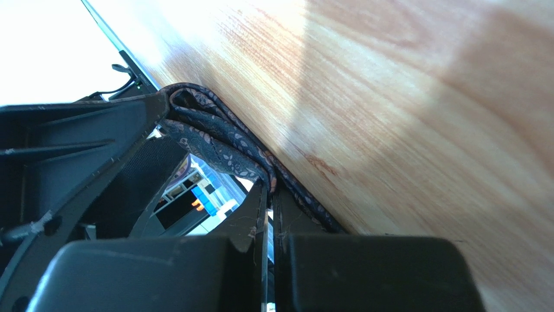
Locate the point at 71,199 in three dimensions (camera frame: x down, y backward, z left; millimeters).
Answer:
(21, -128, 94)

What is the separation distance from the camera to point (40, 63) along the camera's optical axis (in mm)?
646

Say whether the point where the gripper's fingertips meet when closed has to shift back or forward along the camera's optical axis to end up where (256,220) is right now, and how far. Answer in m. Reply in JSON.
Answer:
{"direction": "back", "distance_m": 0.059}

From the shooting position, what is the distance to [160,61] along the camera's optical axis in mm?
251

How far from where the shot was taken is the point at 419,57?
0.137 feet

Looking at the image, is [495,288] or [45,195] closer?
[495,288]

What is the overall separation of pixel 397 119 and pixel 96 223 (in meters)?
0.20

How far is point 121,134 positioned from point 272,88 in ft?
0.31

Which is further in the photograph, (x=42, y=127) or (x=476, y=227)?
(x=42, y=127)

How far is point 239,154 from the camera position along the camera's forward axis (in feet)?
0.47

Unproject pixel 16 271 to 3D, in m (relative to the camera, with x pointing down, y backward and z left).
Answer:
(0.047, -0.112, 0.104)

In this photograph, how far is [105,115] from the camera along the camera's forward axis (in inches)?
5.86

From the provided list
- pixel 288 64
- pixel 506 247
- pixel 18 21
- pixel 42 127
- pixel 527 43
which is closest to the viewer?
pixel 527 43

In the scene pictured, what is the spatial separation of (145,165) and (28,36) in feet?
2.26

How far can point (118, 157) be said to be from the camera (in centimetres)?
14.1

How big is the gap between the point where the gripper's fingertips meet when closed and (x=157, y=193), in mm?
87

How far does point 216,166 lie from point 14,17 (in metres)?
0.76

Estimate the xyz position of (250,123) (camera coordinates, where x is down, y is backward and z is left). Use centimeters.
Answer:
(-1.5, -13.8, 1.1)

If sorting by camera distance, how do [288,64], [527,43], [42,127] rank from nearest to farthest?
1. [527,43]
2. [288,64]
3. [42,127]

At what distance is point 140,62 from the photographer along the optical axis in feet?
1.33

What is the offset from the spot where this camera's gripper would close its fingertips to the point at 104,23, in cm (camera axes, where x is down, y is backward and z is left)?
(-25.1, -34.2, 29.9)

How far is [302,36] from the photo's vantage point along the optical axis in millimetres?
62

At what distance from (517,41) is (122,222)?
0.21 metres

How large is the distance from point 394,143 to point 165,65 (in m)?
0.22

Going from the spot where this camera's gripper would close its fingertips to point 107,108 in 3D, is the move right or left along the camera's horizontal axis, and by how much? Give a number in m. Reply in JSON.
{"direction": "left", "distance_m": 0.089}

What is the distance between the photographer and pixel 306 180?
0.400 ft

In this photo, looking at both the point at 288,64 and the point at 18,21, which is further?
the point at 18,21
